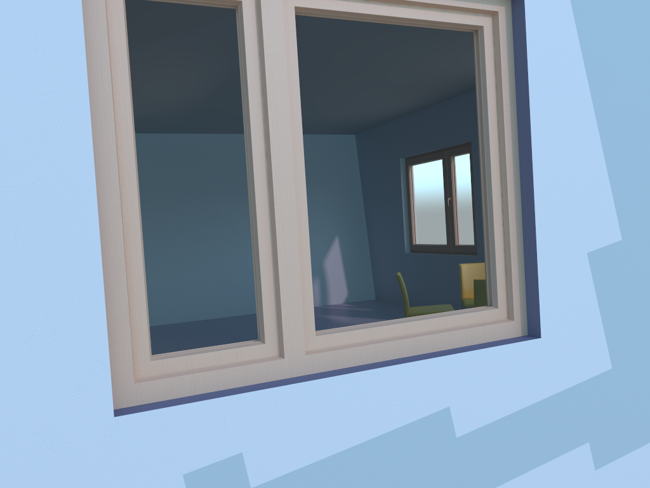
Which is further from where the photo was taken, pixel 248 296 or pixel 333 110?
pixel 248 296

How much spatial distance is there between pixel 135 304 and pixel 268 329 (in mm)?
401

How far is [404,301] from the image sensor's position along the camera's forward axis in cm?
481

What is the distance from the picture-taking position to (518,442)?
203 cm

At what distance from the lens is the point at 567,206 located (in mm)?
2114

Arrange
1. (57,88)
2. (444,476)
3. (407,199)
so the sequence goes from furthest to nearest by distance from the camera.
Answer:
(407,199) → (444,476) → (57,88)

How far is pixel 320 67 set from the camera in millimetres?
4763

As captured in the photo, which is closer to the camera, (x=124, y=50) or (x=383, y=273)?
(x=124, y=50)

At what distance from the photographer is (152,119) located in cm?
651

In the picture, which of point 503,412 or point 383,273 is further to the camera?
point 383,273

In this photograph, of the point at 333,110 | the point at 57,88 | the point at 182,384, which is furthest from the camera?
the point at 333,110

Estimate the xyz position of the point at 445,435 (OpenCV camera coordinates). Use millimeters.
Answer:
(408, 645, 1897)

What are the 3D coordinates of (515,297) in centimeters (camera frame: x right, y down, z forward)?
(71, 20, 210)

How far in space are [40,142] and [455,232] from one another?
5676mm

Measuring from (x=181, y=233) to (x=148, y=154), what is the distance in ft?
3.66

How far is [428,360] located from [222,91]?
13.8 feet

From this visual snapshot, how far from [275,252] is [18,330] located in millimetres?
718

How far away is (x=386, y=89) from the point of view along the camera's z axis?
227 inches

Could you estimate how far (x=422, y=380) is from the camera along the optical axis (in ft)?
6.09

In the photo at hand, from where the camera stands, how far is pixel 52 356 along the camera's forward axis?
141 cm

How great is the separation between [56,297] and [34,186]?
281mm

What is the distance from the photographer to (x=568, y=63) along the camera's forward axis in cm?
211

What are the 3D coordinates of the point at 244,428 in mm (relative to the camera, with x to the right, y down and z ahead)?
(-230, 529, 1614)
